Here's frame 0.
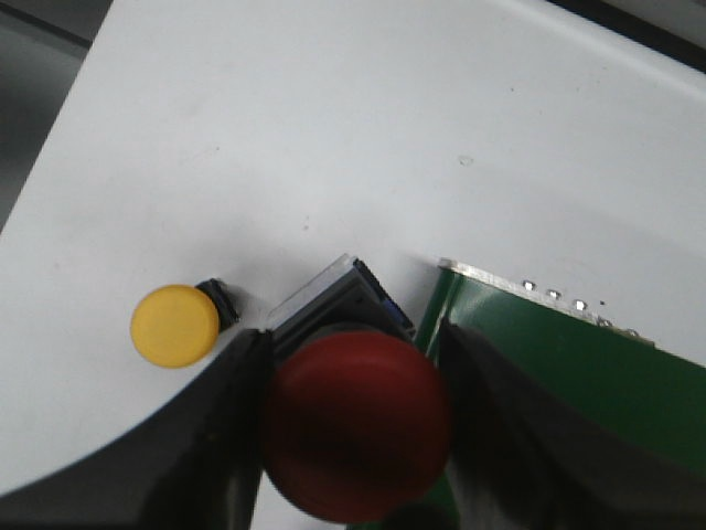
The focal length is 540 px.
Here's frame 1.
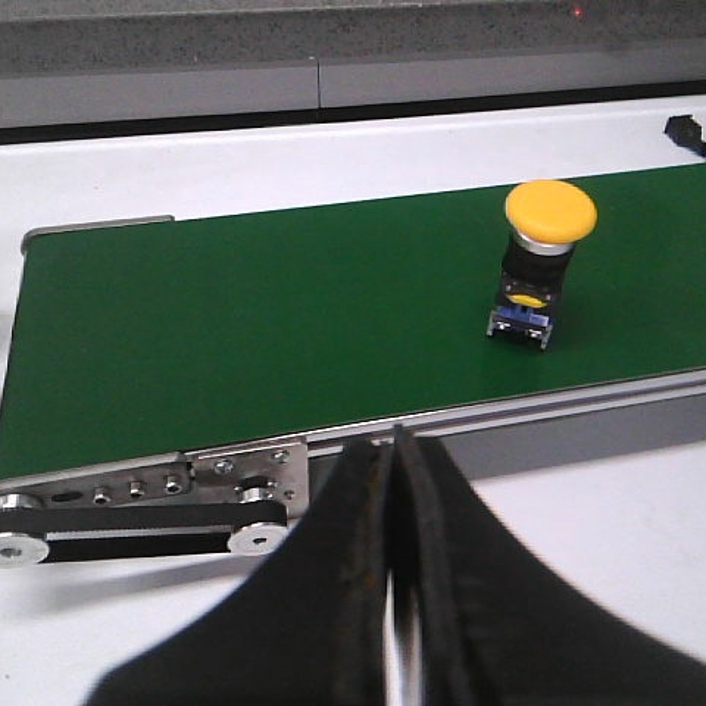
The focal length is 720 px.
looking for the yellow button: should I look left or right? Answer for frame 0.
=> left
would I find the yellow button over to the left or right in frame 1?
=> right
